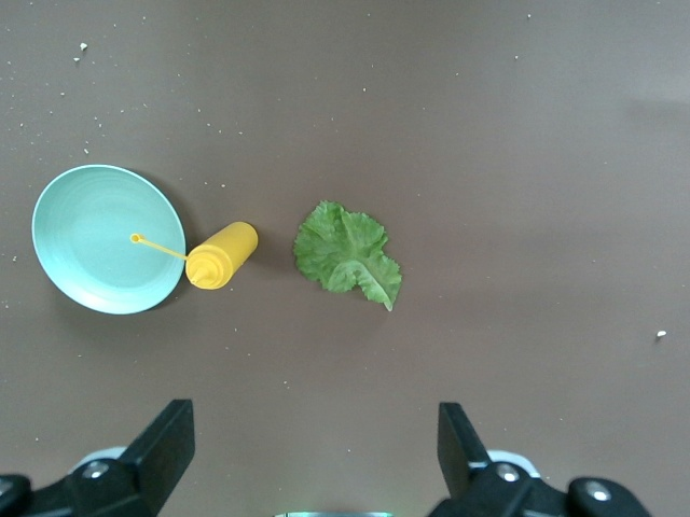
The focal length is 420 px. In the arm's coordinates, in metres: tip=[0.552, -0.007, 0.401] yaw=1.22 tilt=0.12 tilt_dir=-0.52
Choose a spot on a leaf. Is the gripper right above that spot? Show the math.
Leaf: pixel (348, 253)
Where the gripper would land: (342, 236)
Offset right in the picture ≈ 0.009 m
Offset up in the picture ≈ -0.023 m
Picture right, in the arm's axes = (cos(yaw), sin(yaw)) = (cos(1.22), sin(1.22)) = (0.344, 0.939)
Picture up, in the arm's axes = (-sin(yaw), cos(yaw)) = (-0.939, 0.344)
Move = offset right · picture right + offset up · picture up = 0.009 · (0.344, 0.939) + (-0.023) · (-0.939, 0.344) = (0.025, 0.001) m
Target = tip + move = (0.552, -0.007) + (0.025, 0.001) = (0.577, -0.006) m
Distance to move = √(0.025² + 0.001²) = 0.025 m
Lined up (within 0.02 m)? 0.025 ≥ 0.02, so no
